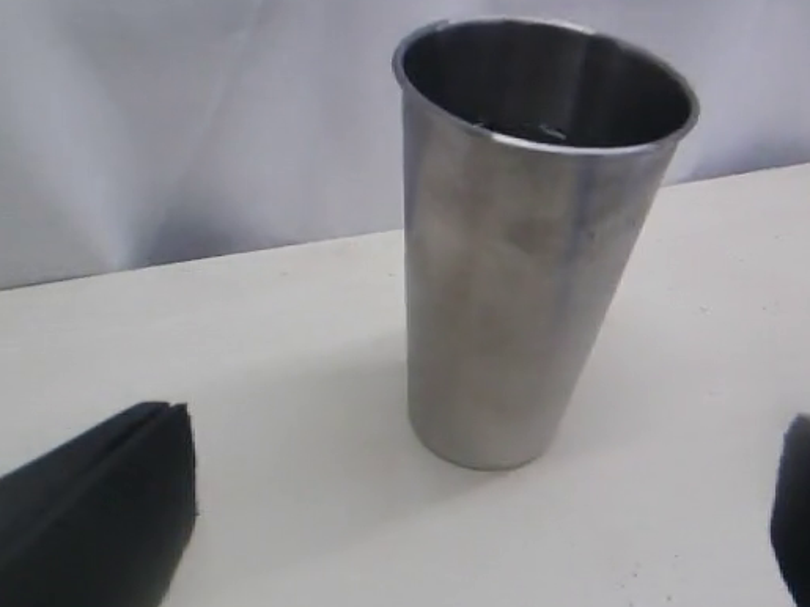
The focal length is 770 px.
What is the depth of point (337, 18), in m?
0.330
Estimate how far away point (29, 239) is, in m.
0.340
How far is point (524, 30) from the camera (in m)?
0.251
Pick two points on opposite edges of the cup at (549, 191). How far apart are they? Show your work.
True size ≈ 14.2 cm
Opposite edges: (542, 22), (560, 420)
Size in pixels = √((560 - 542)² + (420 - 22)²) = 398 px
